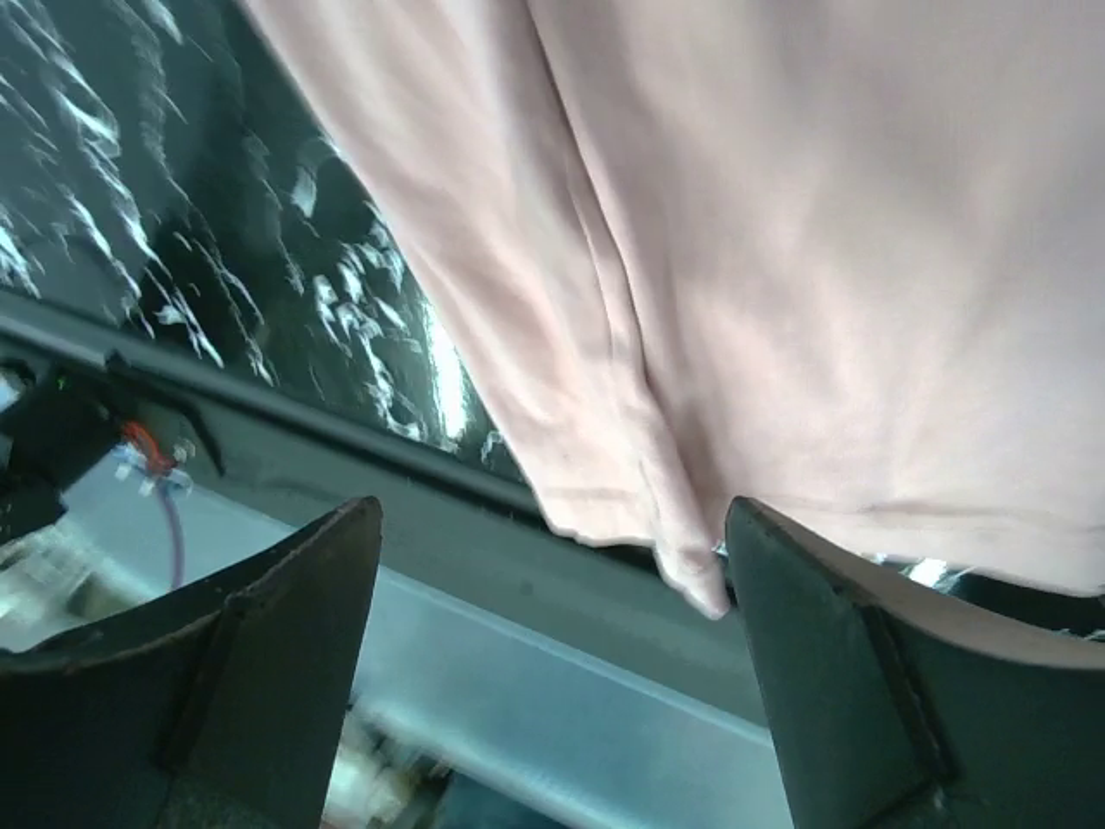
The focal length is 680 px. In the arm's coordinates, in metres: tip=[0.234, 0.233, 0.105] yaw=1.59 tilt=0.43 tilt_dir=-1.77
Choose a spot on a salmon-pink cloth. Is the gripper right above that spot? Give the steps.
Salmon-pink cloth: pixel (765, 249)
Where the gripper would land: (675, 294)
Error right in the image: about 0.022 m
Error up in the image: about 0.017 m
Image right, in the arm's axes = (cos(yaw), sin(yaw)) = (cos(1.59), sin(1.59)) = (-0.019, 1.000)
Image up, in the arm's axes = (-sin(yaw), cos(yaw)) = (-1.000, -0.019)
Move = error right * image right + error up * image up = 0.022 * (-0.019, 1.000) + 0.017 * (-1.000, -0.019) = (-0.017, 0.022) m
Target = tip + move = (0.234, 0.233) + (-0.017, 0.022) = (0.217, 0.255) m
Length of the move = sqrt((-0.017)^2 + 0.022^2) = 0.028 m
Lined up (within 0.02 m)? 0.028 >= 0.02, so no
